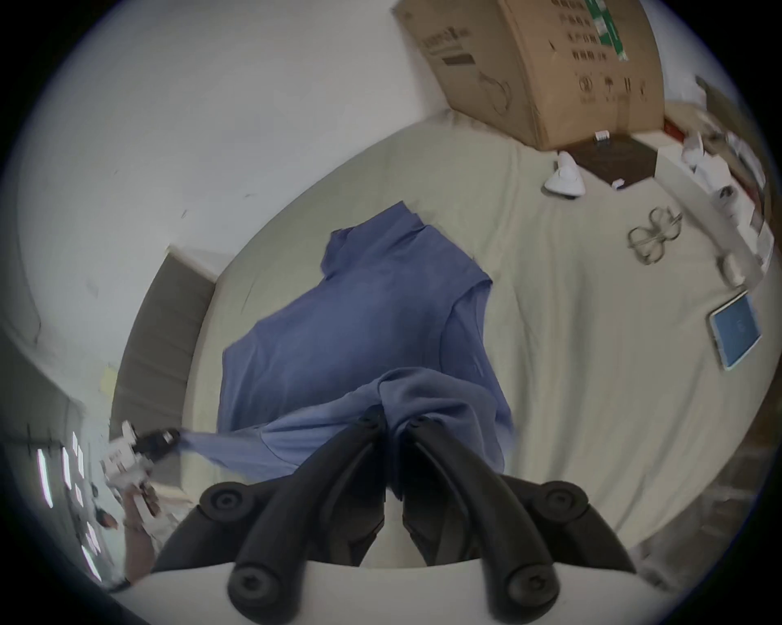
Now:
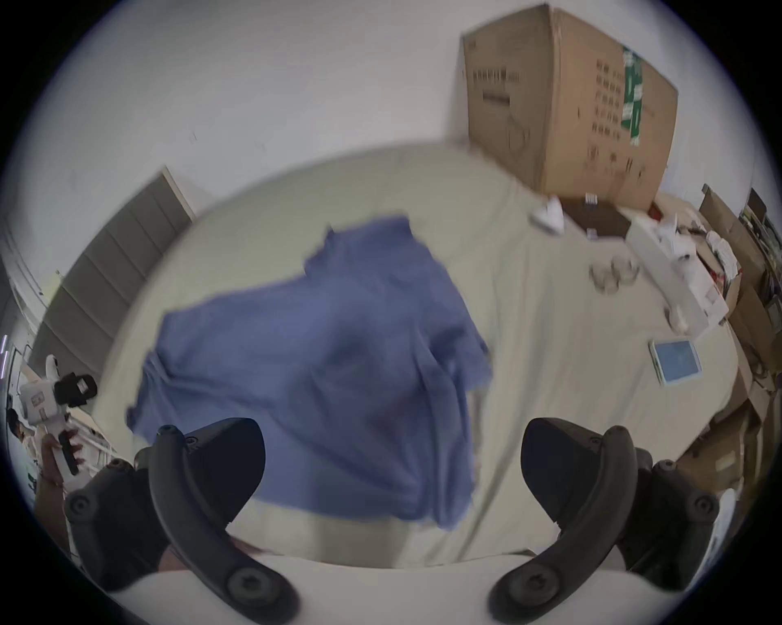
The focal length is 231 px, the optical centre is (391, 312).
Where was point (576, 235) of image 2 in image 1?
[599, 189]
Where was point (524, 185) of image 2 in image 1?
[525, 143]
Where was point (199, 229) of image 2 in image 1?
[226, 293]
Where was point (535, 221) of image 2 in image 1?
[550, 191]
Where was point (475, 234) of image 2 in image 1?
[488, 231]
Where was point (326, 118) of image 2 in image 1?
[300, 144]
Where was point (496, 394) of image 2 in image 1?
[538, 432]
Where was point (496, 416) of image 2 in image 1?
[539, 454]
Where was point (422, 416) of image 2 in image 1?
hidden
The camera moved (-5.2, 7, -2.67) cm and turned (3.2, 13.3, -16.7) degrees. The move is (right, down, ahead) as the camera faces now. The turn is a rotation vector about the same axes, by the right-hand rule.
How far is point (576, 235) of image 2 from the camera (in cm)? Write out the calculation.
Match in image 1: (599, 189)
Lens distortion: too large to triangulate
Depth by eye ≈ 34.7 cm
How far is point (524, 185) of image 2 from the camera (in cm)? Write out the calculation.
Match in image 1: (525, 143)
Lens distortion: too large to triangulate
Depth by eye ≈ 48.9 cm
